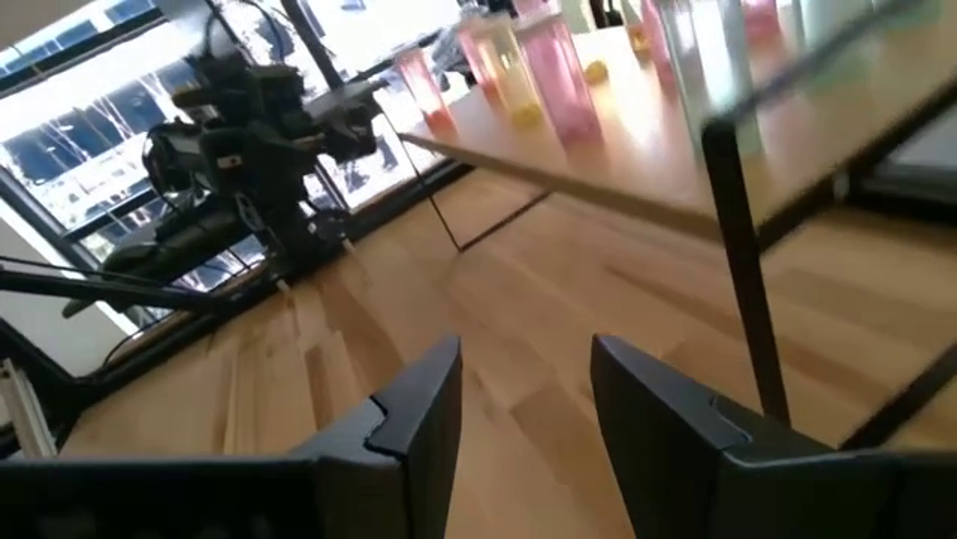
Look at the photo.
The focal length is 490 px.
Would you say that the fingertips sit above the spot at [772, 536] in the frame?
Yes.
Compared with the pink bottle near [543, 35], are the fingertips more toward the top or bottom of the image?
The fingertips are nearer the bottom of the image than the pink bottle near [543, 35].
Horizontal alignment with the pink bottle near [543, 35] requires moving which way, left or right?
Right, no doubt.
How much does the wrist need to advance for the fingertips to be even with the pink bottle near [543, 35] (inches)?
Approximately 6.3 inches.
